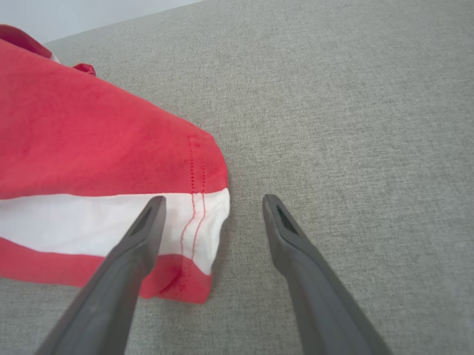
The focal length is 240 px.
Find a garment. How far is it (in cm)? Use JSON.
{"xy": [29, 143], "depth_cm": 12.5}
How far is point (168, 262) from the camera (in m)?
0.113
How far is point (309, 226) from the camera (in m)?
0.118
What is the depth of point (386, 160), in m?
0.126
